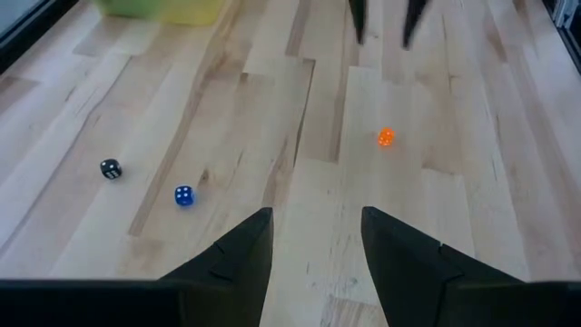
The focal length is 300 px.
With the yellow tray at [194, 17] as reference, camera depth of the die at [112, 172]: closer.
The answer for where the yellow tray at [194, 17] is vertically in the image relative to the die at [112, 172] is up.
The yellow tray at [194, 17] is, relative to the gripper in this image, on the left.
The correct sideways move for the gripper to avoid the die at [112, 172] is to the right.
